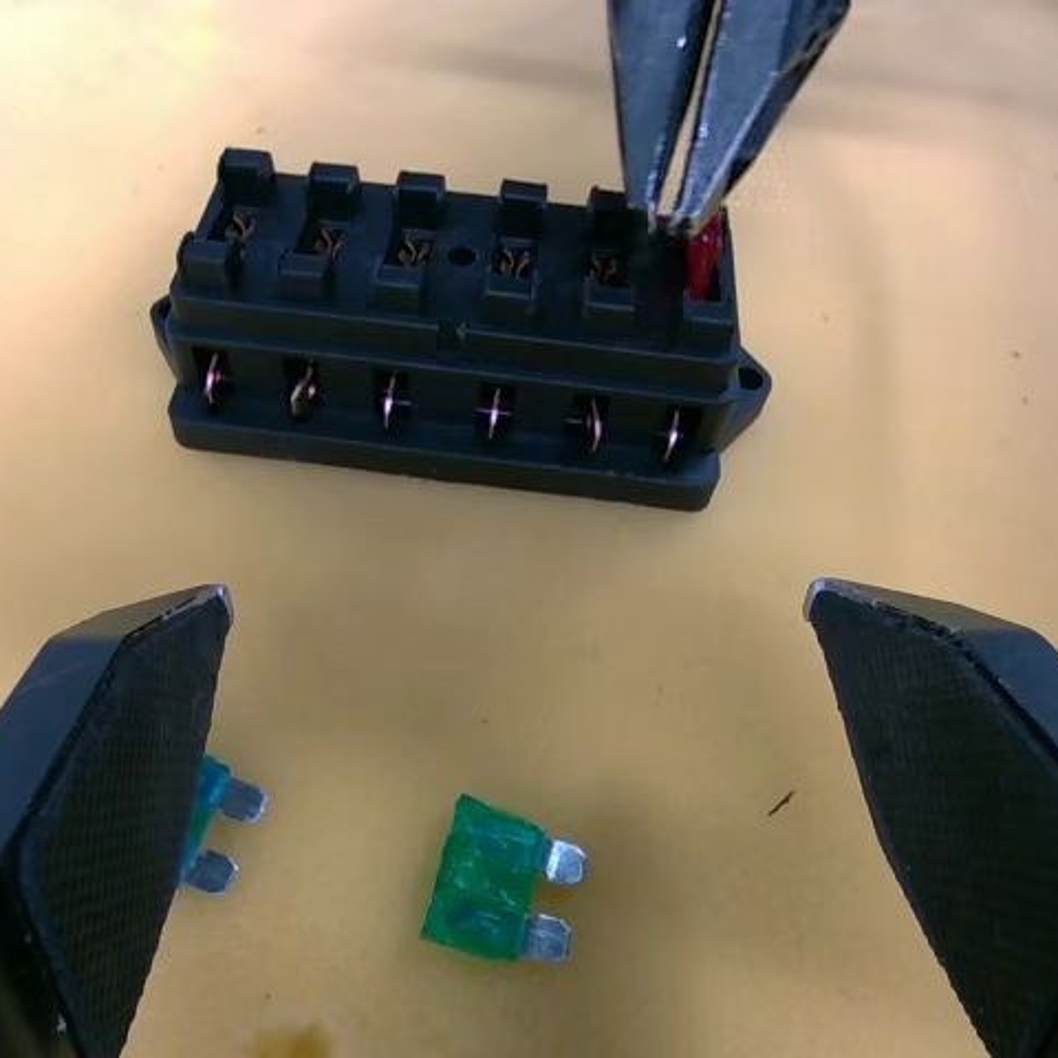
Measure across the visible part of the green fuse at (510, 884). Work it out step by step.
True span ≈ 1.7 cm
Edges: (490, 960), (528, 820)
Apparent span = sqrt((528 - 490)^2 + (960 - 820)^2) = 145 px
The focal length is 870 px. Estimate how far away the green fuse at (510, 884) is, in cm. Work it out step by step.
Depth = focal length * true span / apparent span = 870 * 1.7 / 145 = 10.2 cm
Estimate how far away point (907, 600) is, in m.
0.088
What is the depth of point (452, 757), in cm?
12.2
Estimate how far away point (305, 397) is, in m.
0.146
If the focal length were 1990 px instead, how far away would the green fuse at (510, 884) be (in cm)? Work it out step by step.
Depth = focal length * true span / apparent span = 1990 * 1.7 / 145 = 23.3 cm
